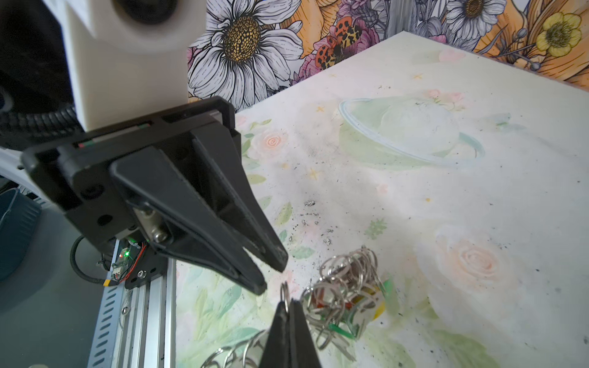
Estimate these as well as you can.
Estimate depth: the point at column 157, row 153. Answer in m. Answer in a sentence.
The point at column 157, row 153 has a depth from the camera of 0.097 meters.
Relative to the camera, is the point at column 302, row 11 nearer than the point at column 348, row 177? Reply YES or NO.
NO
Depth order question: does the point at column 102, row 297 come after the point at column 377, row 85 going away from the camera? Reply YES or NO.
NO
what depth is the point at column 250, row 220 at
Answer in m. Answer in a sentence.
In camera coordinates, the point at column 250, row 220 has a depth of 0.103 meters.
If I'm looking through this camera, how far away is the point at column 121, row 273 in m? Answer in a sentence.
The z-distance from the camera to the point at column 121, row 273 is 0.350 meters.
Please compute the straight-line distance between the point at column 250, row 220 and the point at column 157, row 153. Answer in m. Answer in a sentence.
A straight line from the point at column 250, row 220 to the point at column 157, row 153 would be 0.053 meters long.
